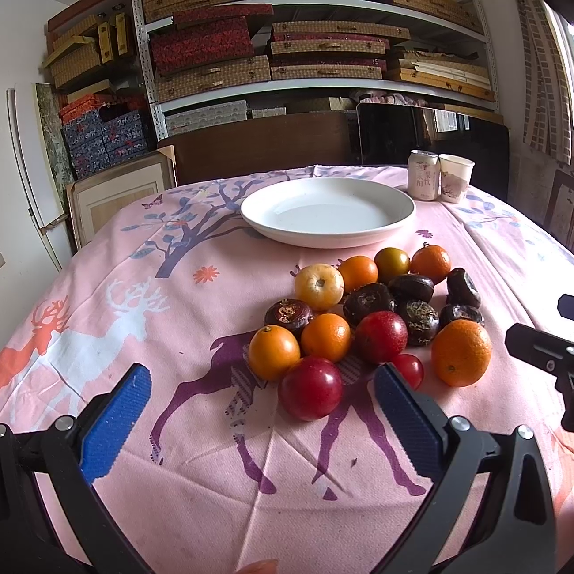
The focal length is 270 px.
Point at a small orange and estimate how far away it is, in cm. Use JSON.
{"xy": [325, 337], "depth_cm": 18.1}
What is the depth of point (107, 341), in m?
0.239
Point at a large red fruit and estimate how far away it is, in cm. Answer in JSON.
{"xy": [310, 389], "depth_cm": 14.6}
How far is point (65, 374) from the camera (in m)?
0.205
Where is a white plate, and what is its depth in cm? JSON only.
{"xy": [313, 212], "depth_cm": 40.9}
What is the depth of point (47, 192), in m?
1.034
